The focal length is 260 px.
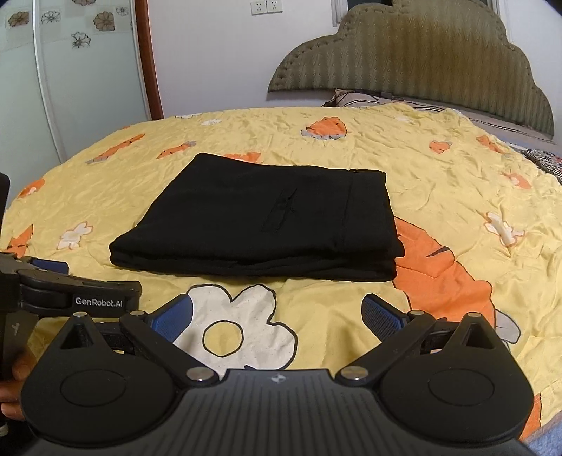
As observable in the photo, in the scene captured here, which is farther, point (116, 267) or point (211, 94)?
point (211, 94)

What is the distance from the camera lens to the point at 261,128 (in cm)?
59.2

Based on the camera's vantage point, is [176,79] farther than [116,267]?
Yes

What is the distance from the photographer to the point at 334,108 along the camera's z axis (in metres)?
0.771

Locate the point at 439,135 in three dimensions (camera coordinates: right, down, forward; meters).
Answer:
(0.407, -0.255, 0.542)

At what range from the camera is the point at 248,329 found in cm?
18.7

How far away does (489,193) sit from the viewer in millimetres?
313

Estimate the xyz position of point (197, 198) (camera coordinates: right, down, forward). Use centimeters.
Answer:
(-9.6, -4.5, 30.4)

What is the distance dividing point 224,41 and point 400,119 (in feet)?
3.758

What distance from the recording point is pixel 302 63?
47.52 inches

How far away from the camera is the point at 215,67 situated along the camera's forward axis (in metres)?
1.290

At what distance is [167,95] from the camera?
1.410 meters

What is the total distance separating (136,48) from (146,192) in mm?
1457

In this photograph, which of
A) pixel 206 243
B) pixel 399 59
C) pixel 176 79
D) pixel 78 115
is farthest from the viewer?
pixel 176 79

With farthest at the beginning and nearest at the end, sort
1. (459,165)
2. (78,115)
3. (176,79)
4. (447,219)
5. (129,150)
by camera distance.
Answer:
1. (176,79)
2. (78,115)
3. (129,150)
4. (459,165)
5. (447,219)

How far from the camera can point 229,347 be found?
0.569ft

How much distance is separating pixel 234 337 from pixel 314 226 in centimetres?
11.9

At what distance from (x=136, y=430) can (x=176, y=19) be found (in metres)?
1.795

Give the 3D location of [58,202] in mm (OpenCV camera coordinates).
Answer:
(-443, -67, 393)

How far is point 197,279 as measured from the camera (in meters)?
0.227

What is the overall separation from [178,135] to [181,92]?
3.476ft

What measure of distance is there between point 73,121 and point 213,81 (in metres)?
0.845

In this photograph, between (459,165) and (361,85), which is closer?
(459,165)
